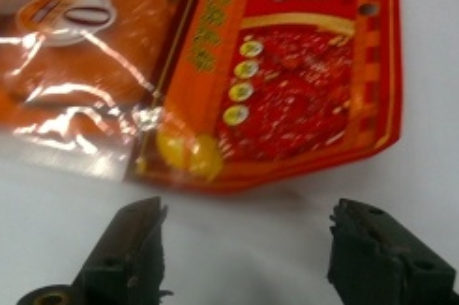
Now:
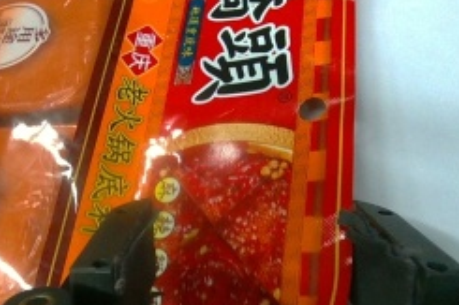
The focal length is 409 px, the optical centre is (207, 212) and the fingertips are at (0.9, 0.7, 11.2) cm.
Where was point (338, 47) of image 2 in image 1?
out of view
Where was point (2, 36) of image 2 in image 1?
out of view
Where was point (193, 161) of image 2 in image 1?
[273, 33]
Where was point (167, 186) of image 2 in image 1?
[251, 46]
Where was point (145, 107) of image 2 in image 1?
out of view
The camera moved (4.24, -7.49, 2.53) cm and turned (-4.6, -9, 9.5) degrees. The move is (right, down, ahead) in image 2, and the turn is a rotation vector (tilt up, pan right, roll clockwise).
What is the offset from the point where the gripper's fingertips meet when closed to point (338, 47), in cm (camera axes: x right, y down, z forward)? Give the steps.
In image 1: out of view, so can't triangulate
Estimated depth ≈ 12.6 cm
Right of the camera = (x - centre x) * depth / focal length = (338 - 207) * 12.6 / 409 = 4.0 cm
Down from the camera = (y - centre y) * depth / focal length = (47 - 212) * 12.6 / 409 = -5.1 cm
Offset = (right, down, depth) - fingertips = (4.0, -5.1, 12.6) - (0.9, 0.7, 11.2) = (3.1, -5.8, 1.4) cm
Would the fingertips close on that exact spot? no
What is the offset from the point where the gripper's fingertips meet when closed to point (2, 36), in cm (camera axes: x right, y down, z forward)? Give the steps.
In image 1: out of view, so can't triangulate
Estimated depth ≈ 15.9 cm
Right of the camera = (x - centre x) * depth / focal length = (2 - 207) * 15.9 / 409 = -8.0 cm
Down from the camera = (y - centre y) * depth / focal length = (36 - 212) * 15.9 / 409 = -6.8 cm
Offset = (right, down, depth) - fingertips = (-8.0, -6.8, 15.9) - (0.9, 0.7, 11.2) = (-8.9, -7.5, 4.7) cm
Would the fingertips close on that exact spot? no
